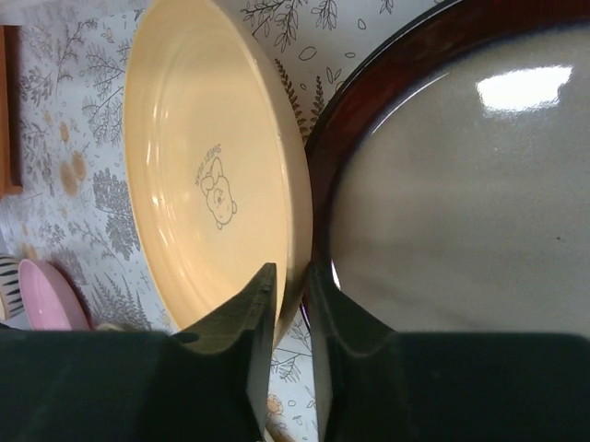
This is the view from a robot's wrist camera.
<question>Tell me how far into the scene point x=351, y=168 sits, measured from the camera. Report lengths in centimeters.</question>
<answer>16.2 cm</answer>
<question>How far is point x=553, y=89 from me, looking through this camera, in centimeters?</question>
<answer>11.4 cm</answer>
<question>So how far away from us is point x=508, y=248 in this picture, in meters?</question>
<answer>0.135 m</answer>
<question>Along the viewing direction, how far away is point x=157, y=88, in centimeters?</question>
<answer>22.8 cm</answer>
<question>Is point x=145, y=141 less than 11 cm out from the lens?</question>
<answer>nope</answer>
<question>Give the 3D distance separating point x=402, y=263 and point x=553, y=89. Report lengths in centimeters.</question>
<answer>8.6 cm</answer>
